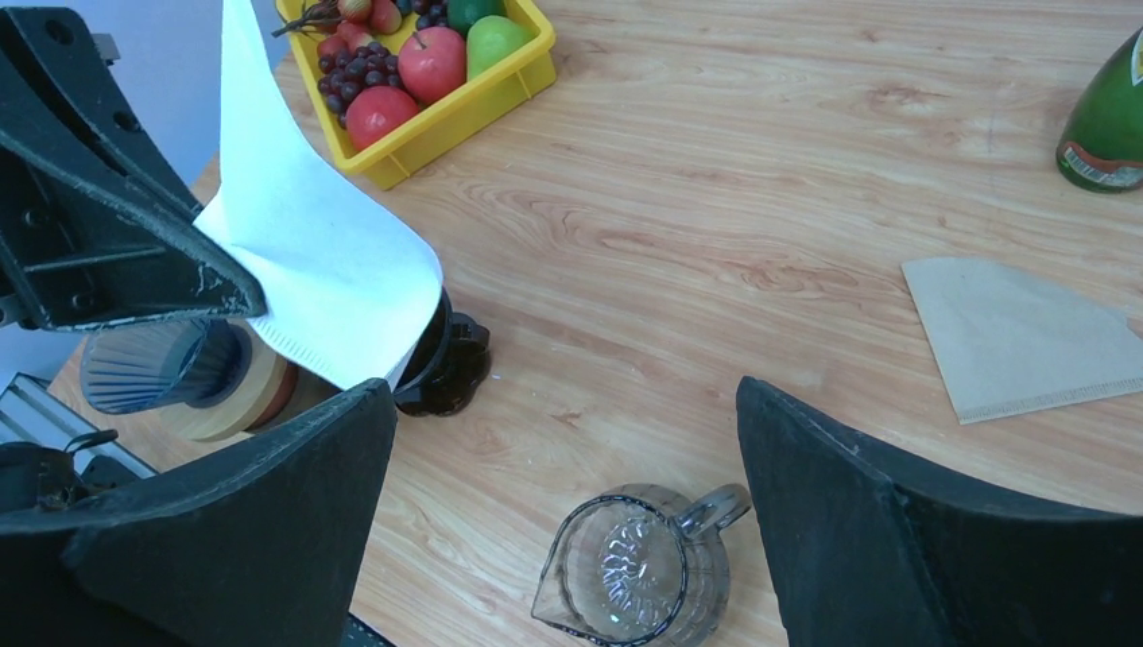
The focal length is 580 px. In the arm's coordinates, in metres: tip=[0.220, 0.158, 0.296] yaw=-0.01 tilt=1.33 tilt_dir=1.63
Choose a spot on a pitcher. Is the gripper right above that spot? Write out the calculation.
Pitcher: at (632, 589)
Going straight down, the gripper lands at: (668, 507)
Gap right in the picture ≈ -0.018 m
Gap up in the picture ≈ -0.045 m
Picture right, in the arm's axes = (cos(yaw), sin(yaw)) = (cos(-0.01), sin(-0.01)) = (1.000, -0.010)
Picture up, in the arm's axes = (-sin(yaw), cos(yaw)) = (0.010, 1.000)
Move = gap right * picture right + gap up * picture up = -0.018 * (1.000, -0.010) + (-0.045) * (0.010, 1.000) = (-0.018, -0.045) m
Target = tip + move = (0.220, 0.158) + (-0.018, -0.045) = (0.202, 0.113) m
Length of the move = sqrt((-0.018)^2 + (-0.045)^2) = 0.048 m
Lined up (within 0.02 m)? 0.048 >= 0.02, so no
